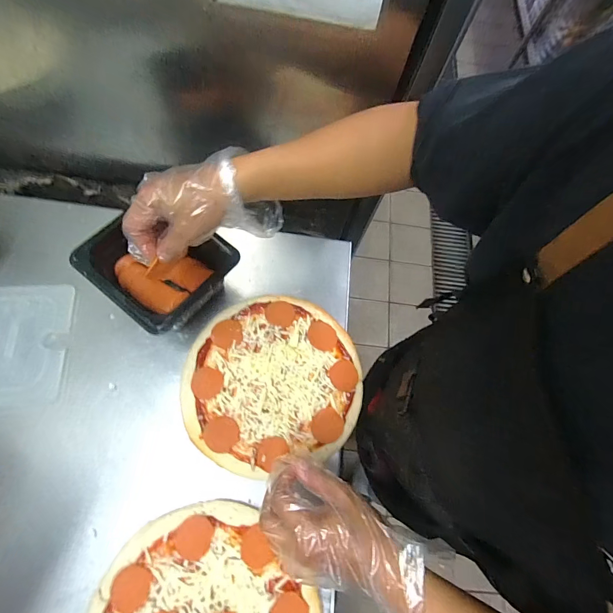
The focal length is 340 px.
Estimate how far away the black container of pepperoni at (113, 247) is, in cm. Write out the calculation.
Edge pixels: (111, 221), (205, 304)
Physical size ≈ 18.2 cm
Size in pixels = √((205 - 111)² + (304 - 221)²) = 125 px
Depth = focal length · physical size / size in pixels = 340 · 18.2 / 125 = 49.5 cm
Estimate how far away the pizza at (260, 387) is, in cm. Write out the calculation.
Edge pixels: (267, 295), (265, 479)
Physical size ≈ 27.2 cm
Size in pixels = √((267 - 265)² + (479 - 295)²) = 184 px
Depth = focal length · physical size / size in pixels = 340 · 27.2 / 184 = 50.3 cm
